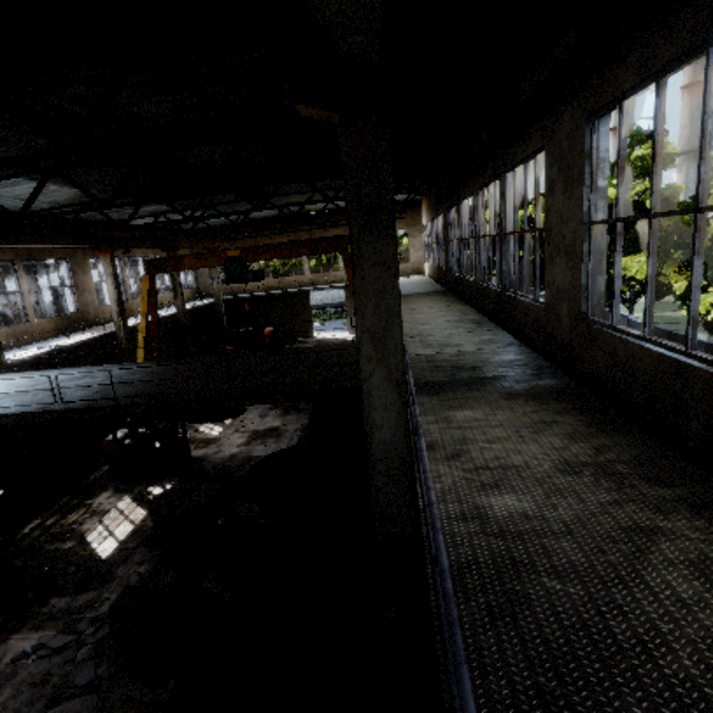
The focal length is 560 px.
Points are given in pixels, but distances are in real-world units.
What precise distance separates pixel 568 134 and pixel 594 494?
5796 millimetres

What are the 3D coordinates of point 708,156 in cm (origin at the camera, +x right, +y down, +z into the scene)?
(297, -166, 536)

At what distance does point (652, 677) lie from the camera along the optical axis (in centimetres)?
284

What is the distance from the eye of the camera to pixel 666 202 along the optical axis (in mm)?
27623

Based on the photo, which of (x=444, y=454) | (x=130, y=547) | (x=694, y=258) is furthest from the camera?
(x=130, y=547)

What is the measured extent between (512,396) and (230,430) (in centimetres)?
1577

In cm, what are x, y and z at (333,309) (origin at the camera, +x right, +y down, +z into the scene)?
(-300, -536, 6837)

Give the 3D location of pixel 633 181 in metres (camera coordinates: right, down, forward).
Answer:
(12.60, -7.87, 28.50)

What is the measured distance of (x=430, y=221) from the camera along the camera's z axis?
36.8 meters

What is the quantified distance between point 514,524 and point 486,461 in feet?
4.58

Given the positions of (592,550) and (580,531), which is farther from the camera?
(580,531)

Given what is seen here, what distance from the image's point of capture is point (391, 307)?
18.8ft

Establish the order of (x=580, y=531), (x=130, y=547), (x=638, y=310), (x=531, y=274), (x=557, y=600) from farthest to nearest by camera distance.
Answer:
1. (x=638, y=310)
2. (x=531, y=274)
3. (x=130, y=547)
4. (x=580, y=531)
5. (x=557, y=600)

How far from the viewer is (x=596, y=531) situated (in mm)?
4324

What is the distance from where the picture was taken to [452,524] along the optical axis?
15.0ft

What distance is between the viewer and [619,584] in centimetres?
364

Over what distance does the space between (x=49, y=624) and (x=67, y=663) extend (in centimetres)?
148

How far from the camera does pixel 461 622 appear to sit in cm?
333

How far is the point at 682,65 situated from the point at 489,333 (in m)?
8.47

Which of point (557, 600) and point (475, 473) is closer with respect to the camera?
point (557, 600)

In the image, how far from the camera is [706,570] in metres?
3.75

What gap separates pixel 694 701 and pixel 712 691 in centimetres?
13

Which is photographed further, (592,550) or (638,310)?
(638,310)
